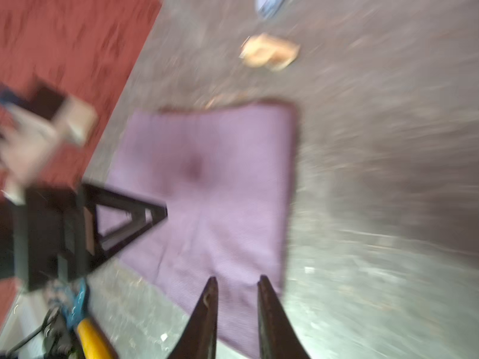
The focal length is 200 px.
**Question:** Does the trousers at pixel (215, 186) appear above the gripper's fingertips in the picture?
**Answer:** Yes.

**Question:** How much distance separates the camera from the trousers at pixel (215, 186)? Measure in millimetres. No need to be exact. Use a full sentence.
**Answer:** The camera sees the trousers at pixel (215, 186) at a depth of 289 millimetres.

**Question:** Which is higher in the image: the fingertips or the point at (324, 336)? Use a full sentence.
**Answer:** In the image, the fingertips appear higher than the point at (324, 336).

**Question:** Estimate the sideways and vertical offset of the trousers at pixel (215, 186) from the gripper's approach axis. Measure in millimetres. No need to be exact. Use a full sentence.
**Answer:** Aligning the claw with the trousers at pixel (215, 186) in gripper coordinates takes 25 millimetres left and 57 millimetres down.

